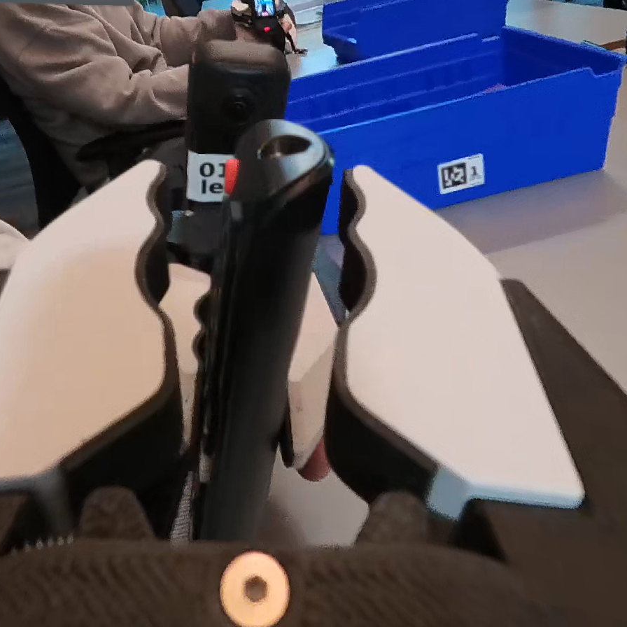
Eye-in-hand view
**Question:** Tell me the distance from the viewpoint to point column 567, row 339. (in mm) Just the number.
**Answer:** 89

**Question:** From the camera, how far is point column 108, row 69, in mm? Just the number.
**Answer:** 920

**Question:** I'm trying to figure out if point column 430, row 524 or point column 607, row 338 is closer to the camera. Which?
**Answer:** point column 430, row 524

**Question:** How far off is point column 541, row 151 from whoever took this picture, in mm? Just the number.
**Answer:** 498

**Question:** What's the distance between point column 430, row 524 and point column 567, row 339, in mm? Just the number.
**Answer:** 35

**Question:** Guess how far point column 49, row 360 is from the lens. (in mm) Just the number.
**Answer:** 77

